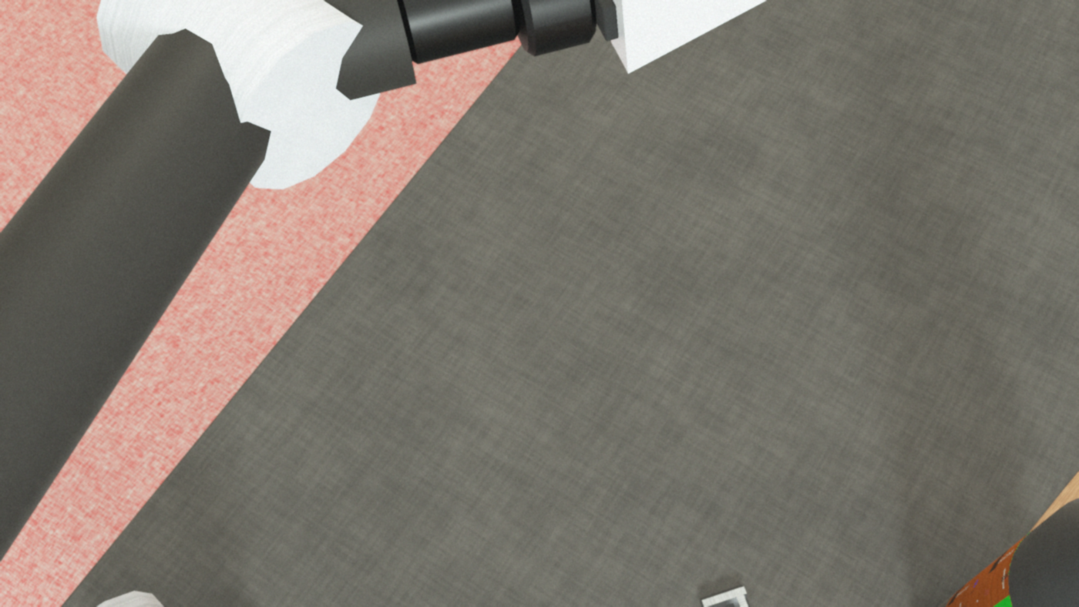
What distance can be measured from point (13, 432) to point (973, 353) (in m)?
0.604

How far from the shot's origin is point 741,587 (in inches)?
27.88

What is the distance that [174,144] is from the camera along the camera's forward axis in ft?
1.513

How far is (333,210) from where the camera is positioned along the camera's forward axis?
1.709m

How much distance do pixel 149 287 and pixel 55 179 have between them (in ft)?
0.178

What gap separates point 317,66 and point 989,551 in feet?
1.629

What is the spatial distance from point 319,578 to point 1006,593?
0.385 meters

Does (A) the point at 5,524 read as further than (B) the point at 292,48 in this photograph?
No

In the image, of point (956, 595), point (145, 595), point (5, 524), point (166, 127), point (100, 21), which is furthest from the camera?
point (956, 595)

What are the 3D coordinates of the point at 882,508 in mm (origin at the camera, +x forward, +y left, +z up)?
(739, -211, -126)

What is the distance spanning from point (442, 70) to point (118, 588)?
1234 millimetres

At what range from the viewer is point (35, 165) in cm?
174.5

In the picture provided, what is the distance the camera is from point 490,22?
52.6 cm

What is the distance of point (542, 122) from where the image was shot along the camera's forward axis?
0.874 m

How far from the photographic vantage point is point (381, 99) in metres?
1.800

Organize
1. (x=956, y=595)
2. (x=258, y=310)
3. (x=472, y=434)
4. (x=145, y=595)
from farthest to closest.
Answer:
(x=258, y=310) → (x=472, y=434) → (x=956, y=595) → (x=145, y=595)

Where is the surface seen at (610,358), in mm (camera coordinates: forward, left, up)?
(786, -47, -36)

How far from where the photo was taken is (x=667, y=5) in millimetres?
506

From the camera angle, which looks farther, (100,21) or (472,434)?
(472,434)

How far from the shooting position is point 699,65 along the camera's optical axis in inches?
35.37

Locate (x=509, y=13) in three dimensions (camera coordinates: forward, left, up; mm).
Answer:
(525, 13, 127)

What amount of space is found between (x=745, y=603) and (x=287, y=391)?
316 mm
